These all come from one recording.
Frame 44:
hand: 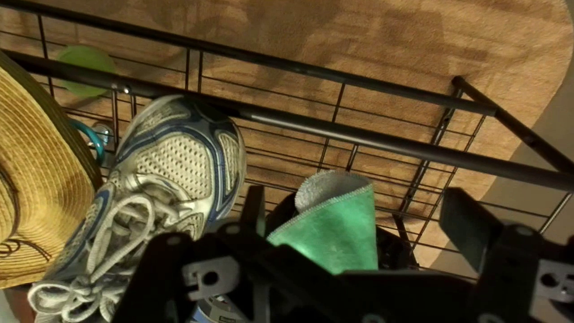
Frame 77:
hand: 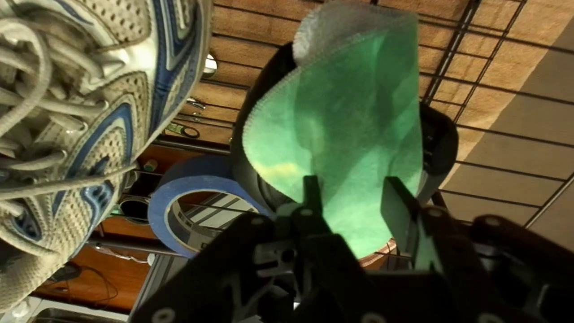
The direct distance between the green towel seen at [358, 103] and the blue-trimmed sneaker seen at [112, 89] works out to 4.8 inches.
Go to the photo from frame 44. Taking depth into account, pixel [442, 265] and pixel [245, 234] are 29.8 inches apart.
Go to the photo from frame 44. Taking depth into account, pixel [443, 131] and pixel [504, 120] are 6.7 inches apart.
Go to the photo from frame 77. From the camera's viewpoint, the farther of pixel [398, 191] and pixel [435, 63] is pixel [435, 63].
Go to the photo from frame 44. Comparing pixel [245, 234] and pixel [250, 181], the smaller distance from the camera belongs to pixel [245, 234].
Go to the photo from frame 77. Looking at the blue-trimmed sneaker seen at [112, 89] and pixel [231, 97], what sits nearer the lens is the blue-trimmed sneaker seen at [112, 89].
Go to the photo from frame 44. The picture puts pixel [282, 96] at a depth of 22.5 inches.
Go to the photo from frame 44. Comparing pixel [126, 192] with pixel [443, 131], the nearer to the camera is pixel [126, 192].
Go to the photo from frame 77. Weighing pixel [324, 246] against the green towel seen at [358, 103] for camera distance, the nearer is pixel [324, 246].
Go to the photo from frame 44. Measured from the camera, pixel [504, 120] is 15.8 inches away.
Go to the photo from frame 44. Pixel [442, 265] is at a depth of 29.3 inches.
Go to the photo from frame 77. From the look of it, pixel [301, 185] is 7.3 inches from the camera.
